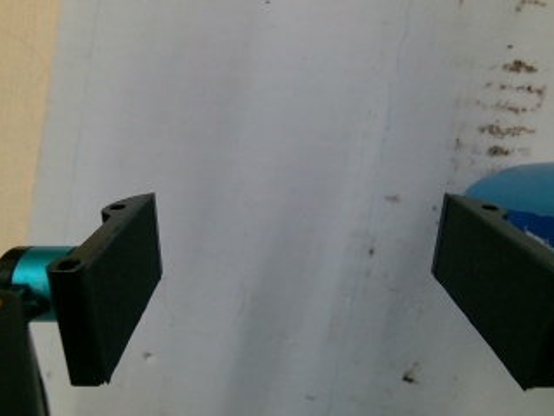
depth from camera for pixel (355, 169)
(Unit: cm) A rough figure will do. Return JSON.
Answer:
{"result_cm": 21}
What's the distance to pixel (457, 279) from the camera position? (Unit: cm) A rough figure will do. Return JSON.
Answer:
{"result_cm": 10}
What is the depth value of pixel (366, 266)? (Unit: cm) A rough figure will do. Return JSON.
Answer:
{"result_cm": 21}
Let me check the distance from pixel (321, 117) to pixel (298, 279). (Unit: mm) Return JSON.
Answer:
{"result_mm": 93}
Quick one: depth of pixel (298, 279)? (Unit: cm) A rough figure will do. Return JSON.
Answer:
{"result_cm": 22}
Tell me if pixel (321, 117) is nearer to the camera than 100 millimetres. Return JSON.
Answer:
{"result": false}
